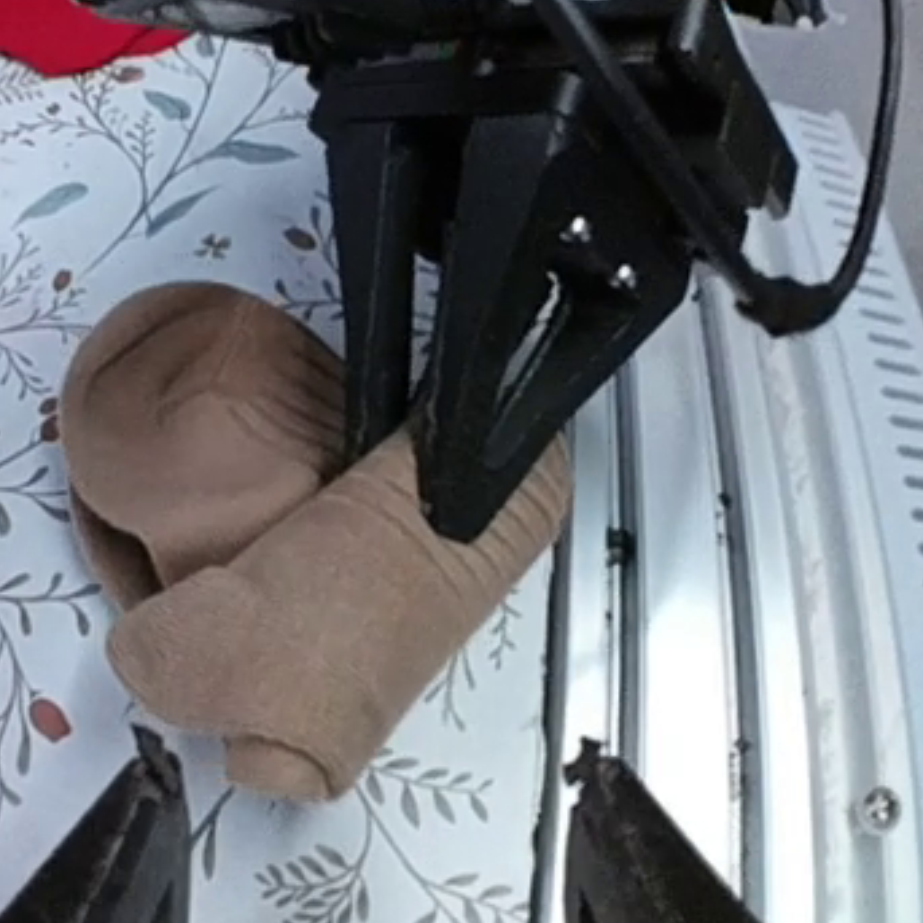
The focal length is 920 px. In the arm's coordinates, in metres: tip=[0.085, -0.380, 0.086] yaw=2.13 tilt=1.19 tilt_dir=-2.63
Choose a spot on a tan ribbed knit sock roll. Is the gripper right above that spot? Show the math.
Tan ribbed knit sock roll: at (200, 402)
Spot straight below the gripper: (334, 891)
Error right in the picture ≈ -0.034 m
Error up in the picture ≈ 0.103 m
Picture right, in the arm's axes = (cos(yaw), sin(yaw)) = (cos(2.13), sin(2.13)) = (-0.531, 0.848)
Picture up, in the arm's axes = (-sin(yaw), cos(yaw)) = (-0.848, -0.531)
Move = error right × picture right + error up × picture up = -0.034 × (-0.531, 0.848) + 0.103 × (-0.848, -0.531) = (-0.069, -0.084) m
Target = tip + move = (0.085, -0.380) + (-0.069, -0.084) = (0.016, -0.464) m
Distance to move = √((-0.069)² + (-0.084)²) = 0.109 m
Lined up (within 0.02 m)? 0.109 ≥ 0.02, so no
